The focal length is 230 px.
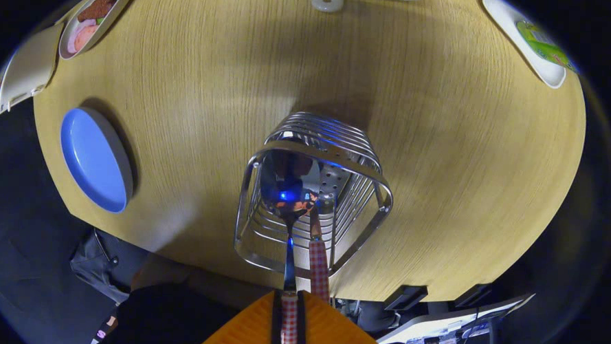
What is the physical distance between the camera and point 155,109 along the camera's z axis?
0.671ft

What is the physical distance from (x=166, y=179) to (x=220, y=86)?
160 millimetres

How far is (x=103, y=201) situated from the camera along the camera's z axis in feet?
0.984

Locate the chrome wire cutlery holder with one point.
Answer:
[325, 186]

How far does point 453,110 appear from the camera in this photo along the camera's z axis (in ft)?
0.526

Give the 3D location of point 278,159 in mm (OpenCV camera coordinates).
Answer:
(-18, -10, 149)

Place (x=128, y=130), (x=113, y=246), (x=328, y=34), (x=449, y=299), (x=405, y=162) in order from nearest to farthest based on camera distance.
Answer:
(x=328, y=34), (x=405, y=162), (x=128, y=130), (x=449, y=299), (x=113, y=246)

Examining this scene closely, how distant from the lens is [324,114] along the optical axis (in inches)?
7.34

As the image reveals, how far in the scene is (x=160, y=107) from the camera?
20.2 cm

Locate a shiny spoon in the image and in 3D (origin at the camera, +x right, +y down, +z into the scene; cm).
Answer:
[291, 196], at (-1.0, 1.9, 15.3)

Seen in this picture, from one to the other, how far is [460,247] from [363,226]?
0.152 meters

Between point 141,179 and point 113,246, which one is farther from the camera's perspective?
point 113,246

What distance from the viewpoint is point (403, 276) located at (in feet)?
0.920

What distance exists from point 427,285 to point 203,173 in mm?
388

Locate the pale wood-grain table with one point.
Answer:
(462,151)

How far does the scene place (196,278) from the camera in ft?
1.136

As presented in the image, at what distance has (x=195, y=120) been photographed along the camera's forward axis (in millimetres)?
207

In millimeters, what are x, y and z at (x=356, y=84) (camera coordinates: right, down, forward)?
(42, -82, 169)

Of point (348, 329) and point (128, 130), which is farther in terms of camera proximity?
point (128, 130)

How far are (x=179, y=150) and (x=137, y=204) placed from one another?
7.00 inches
